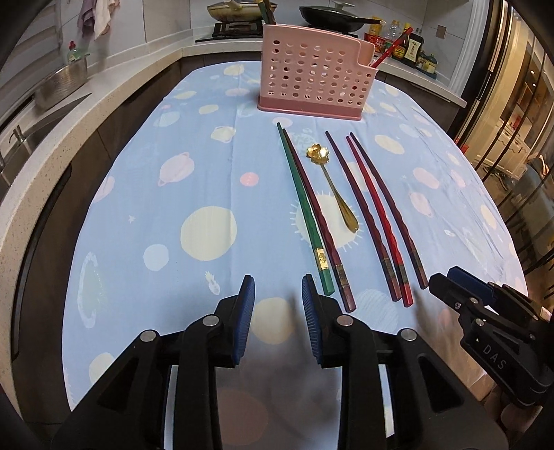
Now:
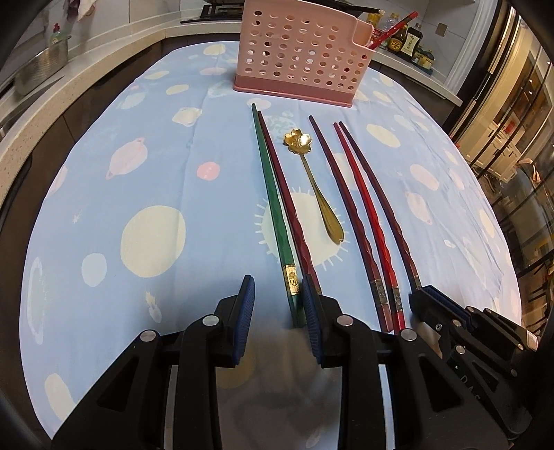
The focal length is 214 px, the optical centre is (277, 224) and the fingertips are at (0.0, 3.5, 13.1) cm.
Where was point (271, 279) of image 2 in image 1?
[305, 259]
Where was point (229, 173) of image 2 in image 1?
[266, 180]
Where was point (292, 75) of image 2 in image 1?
[308, 95]
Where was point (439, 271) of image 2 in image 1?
[441, 255]
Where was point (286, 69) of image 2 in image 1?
[303, 90]
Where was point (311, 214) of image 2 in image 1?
[332, 210]
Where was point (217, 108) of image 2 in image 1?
[248, 126]
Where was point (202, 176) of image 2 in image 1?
[244, 183]
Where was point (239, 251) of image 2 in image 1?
[279, 239]
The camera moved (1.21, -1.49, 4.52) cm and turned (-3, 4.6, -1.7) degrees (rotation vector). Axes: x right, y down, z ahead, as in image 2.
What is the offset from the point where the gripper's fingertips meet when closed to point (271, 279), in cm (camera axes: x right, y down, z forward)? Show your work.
Match in image 1: (305, 259)
Lens distortion: small
Without the rotation = (305, 259) rotated by (3, -4.6, 1.7) degrees = (287, 248)
Shift in y = 248 - 279 = -31 px
Pixels from centre = 248 - 224 = 24 px
Depth = (focal length × move down - pixels from centre × move ahead) / shift = (214 × (-1.49) - 24 × 4.52) / (-31) = (-318.86 - 108.48) / (-31) = -427.34 / (-31) = 13.8 cm
Right of the camera ≈ -0.4 cm
Down from the camera ≈ 3.7 cm
Offset = (right, down, depth) - fingertips = (-0.4, 3.7, 13.8) - (0.0, 3.5, 13.1) = (-0.4, 0.2, 0.7) cm
Would the fingertips close on that exact spot? maybe
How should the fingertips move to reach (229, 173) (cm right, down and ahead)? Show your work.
Match in image 1: (266, 180)
Lens distortion: too large to triangulate
Depth by eye ≈ 16.7 cm
Right of the camera ≈ -3.9 cm
Down from the camera ≈ -4.2 cm
Offset = (right, down, depth) - fingertips = (-3.9, -4.2, 16.7) - (0.0, 3.5, 13.1) = (-3.9, -7.7, 3.6) cm
Would the fingertips close on that exact spot? no
